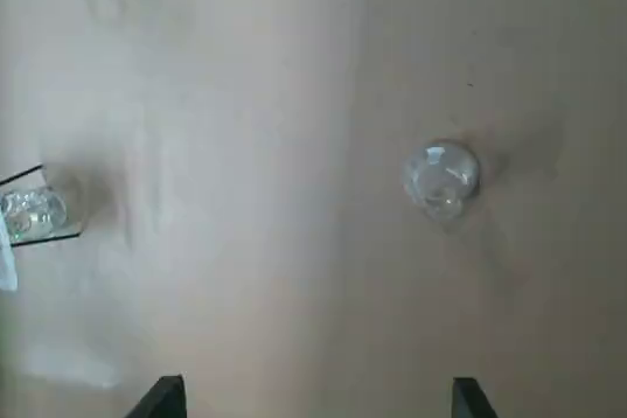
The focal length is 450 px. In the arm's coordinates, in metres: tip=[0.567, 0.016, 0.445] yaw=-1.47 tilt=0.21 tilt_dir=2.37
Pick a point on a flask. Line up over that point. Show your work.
Flask: pixel (443, 176)
Going straight down, the gripper lands at: (398, 180)
Offset right in the image: about 0.056 m
Offset up in the image: about 0.005 m
Image right, in the arm's axes = (cos(yaw), sin(yaw)) = (cos(-1.47), sin(-1.47)) = (0.101, -0.995)
Image up, in the arm's axes = (-sin(yaw), cos(yaw)) = (0.995, 0.101)
Move = offset right * image right + offset up * image up = 0.056 * (0.101, -0.995) + 0.005 * (0.995, 0.101) = (0.011, -0.055) m
Target = tip + move = (0.567, 0.016) + (0.011, -0.055) = (0.578, -0.039) m
Distance to move = sqrt(0.011^2 + (-0.055)^2) = 0.056 m
Lined up to begin with (within 0.02 m)? 0.056 >= 0.02, so no
